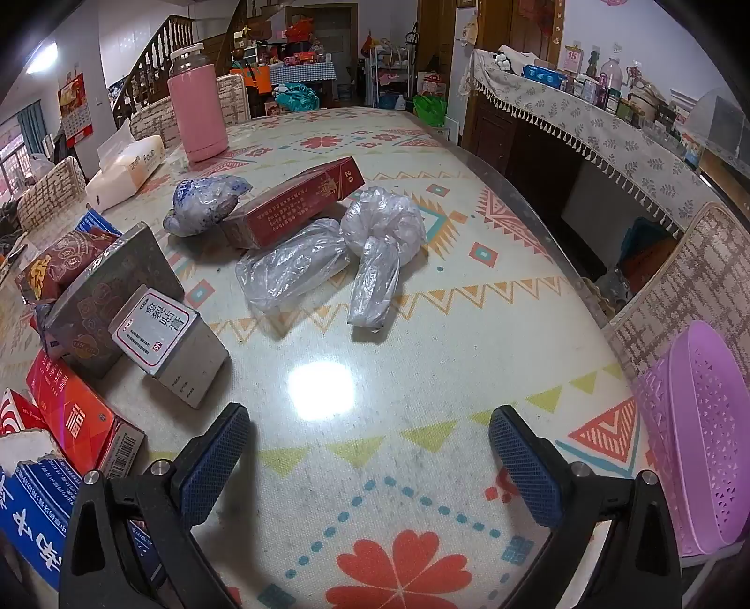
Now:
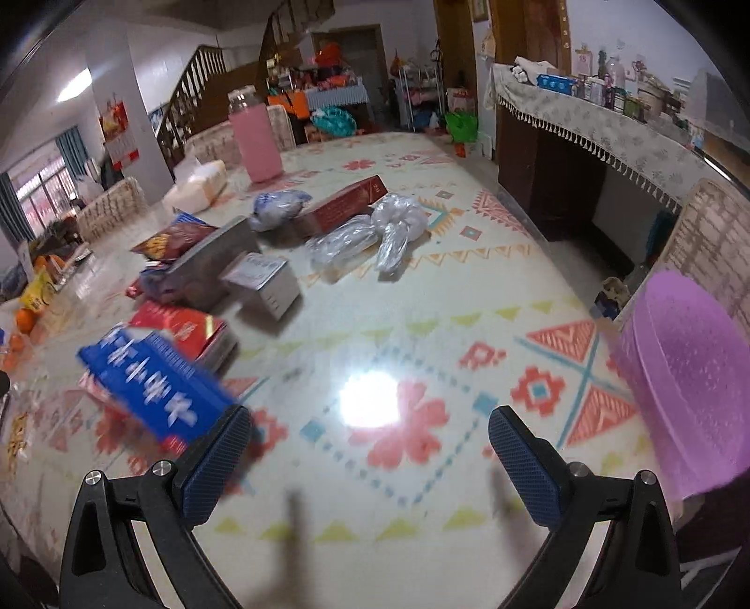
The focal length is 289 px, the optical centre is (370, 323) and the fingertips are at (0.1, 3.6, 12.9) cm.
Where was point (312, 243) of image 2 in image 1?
[247, 265]
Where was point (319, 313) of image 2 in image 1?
[259, 399]
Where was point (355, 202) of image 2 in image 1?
[316, 197]
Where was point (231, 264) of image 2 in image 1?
[124, 308]
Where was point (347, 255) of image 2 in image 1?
[302, 289]
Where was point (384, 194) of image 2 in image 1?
[360, 186]
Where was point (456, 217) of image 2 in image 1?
[458, 225]
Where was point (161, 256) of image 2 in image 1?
[40, 293]
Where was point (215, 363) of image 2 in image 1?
[120, 475]
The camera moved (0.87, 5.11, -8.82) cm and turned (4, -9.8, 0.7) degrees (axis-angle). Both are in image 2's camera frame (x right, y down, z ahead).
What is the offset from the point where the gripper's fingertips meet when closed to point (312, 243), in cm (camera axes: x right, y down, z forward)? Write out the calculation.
Match in image 1: (247, 265)
Lens distortion: small
Without the rotation = (247, 265) rotated by (-4, 9.8, -0.7) degrees = (302, 289)
Parallax in y = 289 - 243 = 46 px
Pixels from centre = 289 - 323 = -34 px
Depth = (focal length * move down - pixels from centre * move ahead) / parallax = (289 * 5.11 - (-34) * (-8.82)) / 46 = (1476.79 - 299.88) / 46 = 1176.91 / 46 = 25.6 cm
Right of the camera ~ -5.4 cm
Down from the camera ~ -7.5 cm
From the fingertips = (right, down, depth) - fingertips = (-5.4, -7.5, 25.6) - (0.1, 3.6, 12.9) = (-5.5, -11.1, 12.7) cm
Between the fingers? no
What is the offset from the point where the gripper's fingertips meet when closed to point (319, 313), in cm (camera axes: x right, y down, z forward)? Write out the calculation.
Match in image 1: (259, 399)
Lens distortion: small
Without the rotation = (259, 399) rotated by (-4, 9.8, -0.7) degrees = (312, 418)
Parallax in y = 418 - 313 = 105 px
Pixels from centre = 418 - 323 = 95 px
Depth = (focal length * move down - pixels from centre * move ahead) / parallax = (289 * 5.11 - 95 * (-8.82)) / 105 = (1476.79 - (-837.9)) / 105 = 2314.69 / 105 = 22.0 cm
Right of the camera = (x - centre x) * depth / focal length = (319 - 370) * 22.0 / 289 = -3.9 cm
Down from the camera = (y - centre y) * depth / focal length = (313 - 323) * 22.0 / 289 = -0.8 cm
From the fingertips = (right, down, depth) - fingertips = (-3.9, -0.8, 22.0) - (0.1, 3.6, 12.9) = (-4.0, -4.4, 9.1) cm
Between the fingers? no
